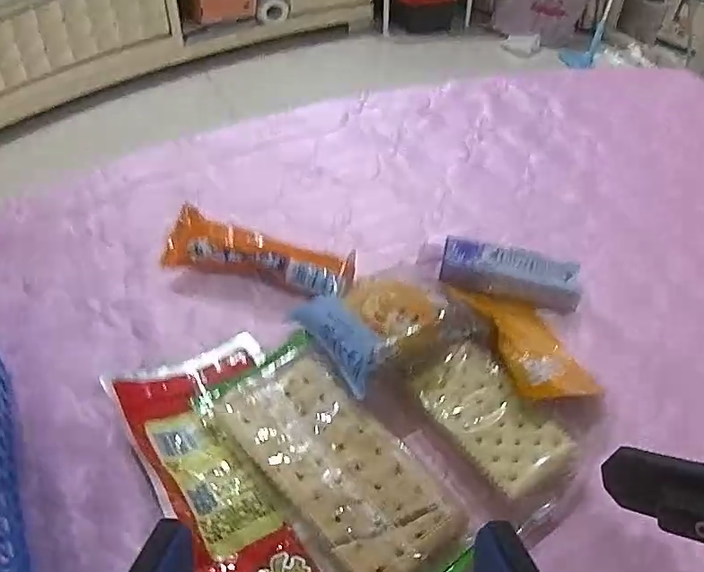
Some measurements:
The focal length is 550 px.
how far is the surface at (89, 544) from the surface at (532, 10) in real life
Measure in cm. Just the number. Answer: 175.9
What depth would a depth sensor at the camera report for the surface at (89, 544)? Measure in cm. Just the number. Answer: 19.9
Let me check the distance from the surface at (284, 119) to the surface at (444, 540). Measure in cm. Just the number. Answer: 32.9
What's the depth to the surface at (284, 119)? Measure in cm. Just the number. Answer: 41.6
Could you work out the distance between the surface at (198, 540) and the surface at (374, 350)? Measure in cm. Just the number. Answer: 10.7
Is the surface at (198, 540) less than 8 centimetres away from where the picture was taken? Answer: no
